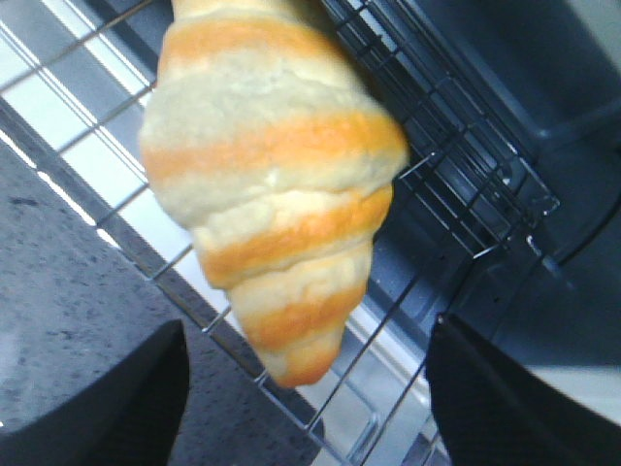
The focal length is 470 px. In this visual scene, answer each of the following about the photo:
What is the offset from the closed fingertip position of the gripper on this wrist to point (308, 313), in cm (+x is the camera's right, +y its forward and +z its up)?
(-0.3, 3.1, 0.4)

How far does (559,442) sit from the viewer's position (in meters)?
0.065

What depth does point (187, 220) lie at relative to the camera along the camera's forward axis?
142 mm

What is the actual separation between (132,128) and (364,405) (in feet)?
0.513

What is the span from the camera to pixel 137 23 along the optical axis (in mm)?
208

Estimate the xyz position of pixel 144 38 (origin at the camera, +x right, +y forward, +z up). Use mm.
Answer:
(-73, 206, 79)

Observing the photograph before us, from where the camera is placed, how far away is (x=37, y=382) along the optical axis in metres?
0.192

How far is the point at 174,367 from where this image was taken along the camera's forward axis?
0.099 metres

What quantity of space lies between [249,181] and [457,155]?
0.664ft

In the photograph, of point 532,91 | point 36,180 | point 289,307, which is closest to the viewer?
point 289,307

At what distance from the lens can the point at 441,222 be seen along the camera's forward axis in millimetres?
285

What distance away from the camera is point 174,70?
0.448 ft

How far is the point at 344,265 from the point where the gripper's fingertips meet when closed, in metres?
0.041

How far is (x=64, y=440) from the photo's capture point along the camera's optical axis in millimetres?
67

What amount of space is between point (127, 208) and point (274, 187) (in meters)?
0.085

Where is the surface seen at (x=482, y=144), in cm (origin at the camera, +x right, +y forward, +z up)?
(10.8, 30.6, 5.0)

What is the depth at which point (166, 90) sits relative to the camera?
0.136 m

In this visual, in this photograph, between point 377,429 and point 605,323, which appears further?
point 377,429

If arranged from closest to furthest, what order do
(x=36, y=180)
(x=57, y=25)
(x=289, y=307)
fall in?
(x=289, y=307) → (x=57, y=25) → (x=36, y=180)

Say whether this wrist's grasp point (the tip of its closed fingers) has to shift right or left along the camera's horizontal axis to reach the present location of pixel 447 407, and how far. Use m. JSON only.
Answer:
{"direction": "right", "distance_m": 0.028}

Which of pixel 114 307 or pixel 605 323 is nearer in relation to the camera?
pixel 605 323

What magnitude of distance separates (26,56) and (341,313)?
156 millimetres

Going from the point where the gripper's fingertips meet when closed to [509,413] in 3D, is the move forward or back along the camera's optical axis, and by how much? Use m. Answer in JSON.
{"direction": "back", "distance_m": 0.042}

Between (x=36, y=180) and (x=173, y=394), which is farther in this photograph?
(x=36, y=180)

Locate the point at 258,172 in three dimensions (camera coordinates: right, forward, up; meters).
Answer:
(-0.016, 0.133, 0.014)

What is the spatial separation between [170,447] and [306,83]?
0.328ft

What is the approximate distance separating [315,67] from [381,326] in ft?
0.416
